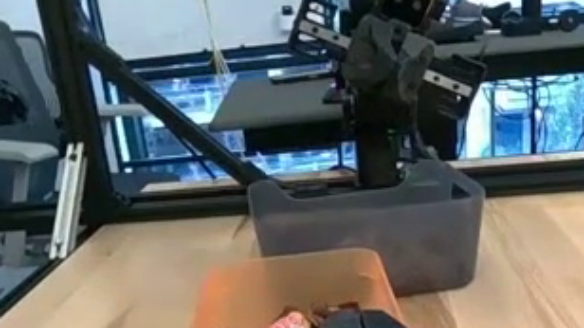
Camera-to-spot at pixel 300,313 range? 17.4 inches
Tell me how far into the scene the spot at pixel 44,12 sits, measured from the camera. 29.1 inches
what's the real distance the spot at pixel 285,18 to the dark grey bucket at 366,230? 114.0 inches
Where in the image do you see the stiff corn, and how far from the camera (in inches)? I'd need a view that shows the stiff corn, and this one doesn't.
